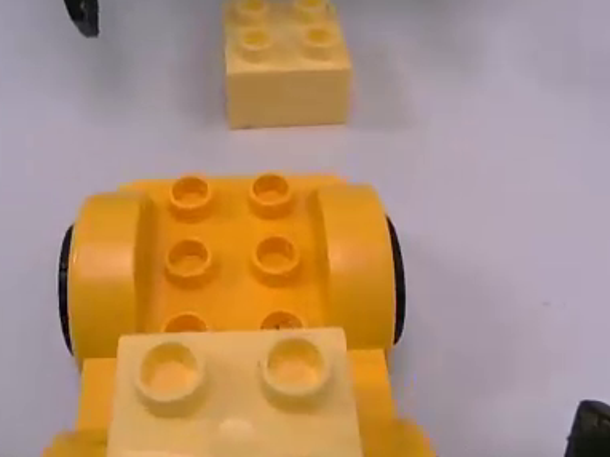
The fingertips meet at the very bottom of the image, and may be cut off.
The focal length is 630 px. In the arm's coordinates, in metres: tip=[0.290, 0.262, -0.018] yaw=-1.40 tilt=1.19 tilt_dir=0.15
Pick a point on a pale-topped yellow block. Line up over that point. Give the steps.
Pale-topped yellow block: at (286, 56)
Going straight down, the gripper lands at: (263, 441)
Error right in the image ≈ 0.007 m
Error up in the image ≈ 0.100 m
Image right, in the arm's axes = (cos(yaw), sin(yaw)) = (cos(-1.40), sin(-1.40)) = (0.170, -0.985)
Image up, in the arm's axes = (-sin(yaw), cos(yaw)) = (0.985, 0.170)
Move = error right · image right + error up · image up = 0.007 · (0.170, -0.985) + 0.100 · (0.985, 0.170) = (0.100, 0.010) m
New position = tip + move = (0.290, 0.262) + (0.100, 0.010) = (0.390, 0.272) m
Distance to move = √(0.100² + 0.010²) = 0.100 m
Lined up before moving (within 0.02 m)? 0.100 ≥ 0.02, so no
